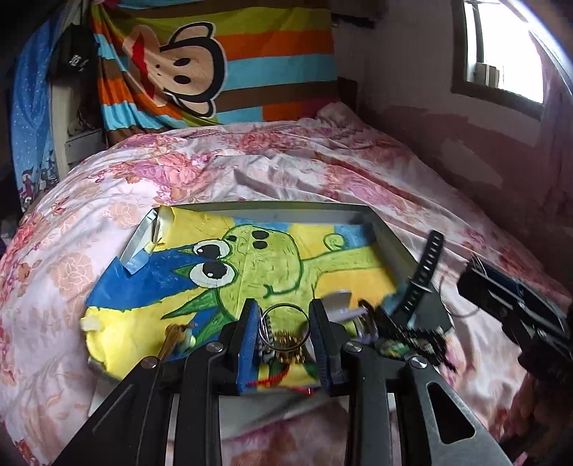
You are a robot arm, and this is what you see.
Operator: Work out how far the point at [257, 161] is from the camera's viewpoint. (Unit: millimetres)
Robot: Estimated at 572 millimetres.
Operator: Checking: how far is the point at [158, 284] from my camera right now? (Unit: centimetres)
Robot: I'd say 23 centimetres.
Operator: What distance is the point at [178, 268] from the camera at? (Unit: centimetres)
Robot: The camera is 25 centimetres from the point at [178, 268].
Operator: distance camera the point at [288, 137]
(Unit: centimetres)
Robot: Its depth is about 91 centimetres.
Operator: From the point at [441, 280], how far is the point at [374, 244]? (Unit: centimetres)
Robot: Estimated: 13 centimetres.
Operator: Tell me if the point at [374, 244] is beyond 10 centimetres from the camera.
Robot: Yes.
